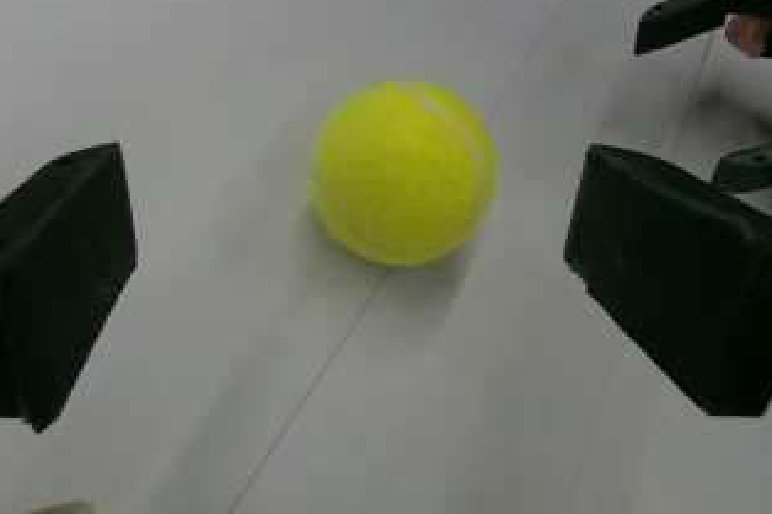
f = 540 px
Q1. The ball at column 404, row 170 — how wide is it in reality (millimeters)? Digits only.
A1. 62

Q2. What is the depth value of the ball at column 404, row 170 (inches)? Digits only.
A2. 6.5

